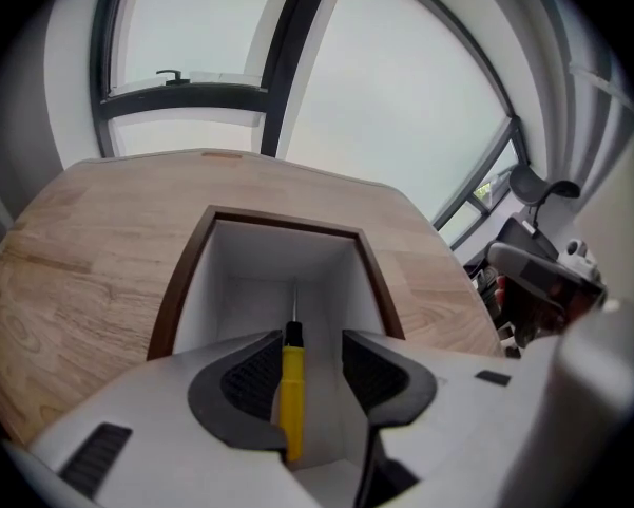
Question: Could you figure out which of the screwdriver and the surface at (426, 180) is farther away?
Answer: The surface at (426, 180).

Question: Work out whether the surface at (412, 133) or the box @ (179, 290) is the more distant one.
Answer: The surface at (412, 133).

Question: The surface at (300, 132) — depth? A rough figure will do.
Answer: 69 centimeters.

